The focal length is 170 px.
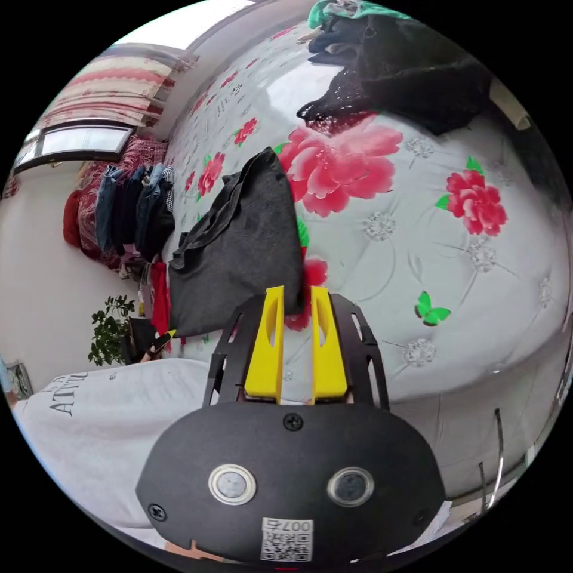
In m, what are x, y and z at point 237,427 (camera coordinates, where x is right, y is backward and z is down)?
(-0.016, -0.042, 0.043)

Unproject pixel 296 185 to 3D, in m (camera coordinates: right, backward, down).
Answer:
(0.012, -0.199, -0.143)

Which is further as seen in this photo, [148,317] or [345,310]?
[148,317]

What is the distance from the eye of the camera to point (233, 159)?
289 millimetres

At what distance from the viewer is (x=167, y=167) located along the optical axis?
55.5 cm

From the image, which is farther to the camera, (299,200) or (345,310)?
(299,200)

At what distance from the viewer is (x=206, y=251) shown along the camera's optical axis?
0.337 m

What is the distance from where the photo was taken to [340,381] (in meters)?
0.061

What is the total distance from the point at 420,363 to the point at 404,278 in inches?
3.36

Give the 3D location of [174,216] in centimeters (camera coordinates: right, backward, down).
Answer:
(-42.3, -51.1, -28.4)

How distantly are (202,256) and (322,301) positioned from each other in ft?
1.100

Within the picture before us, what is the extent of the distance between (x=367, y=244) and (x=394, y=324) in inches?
3.32

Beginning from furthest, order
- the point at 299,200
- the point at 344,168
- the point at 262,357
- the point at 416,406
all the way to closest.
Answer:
the point at 299,200 > the point at 344,168 > the point at 416,406 > the point at 262,357

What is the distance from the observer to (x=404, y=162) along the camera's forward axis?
0.387 feet

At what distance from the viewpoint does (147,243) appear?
1.801 feet

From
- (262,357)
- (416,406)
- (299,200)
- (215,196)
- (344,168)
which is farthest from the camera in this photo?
(215,196)

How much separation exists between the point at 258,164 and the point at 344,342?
11.27 inches

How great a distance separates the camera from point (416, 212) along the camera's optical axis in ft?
0.400

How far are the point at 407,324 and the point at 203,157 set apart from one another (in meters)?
0.637

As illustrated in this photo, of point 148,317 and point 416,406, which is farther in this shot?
point 148,317

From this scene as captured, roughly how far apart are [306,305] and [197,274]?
286 mm

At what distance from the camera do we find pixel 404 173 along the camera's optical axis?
121mm

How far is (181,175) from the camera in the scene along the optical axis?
0.509m
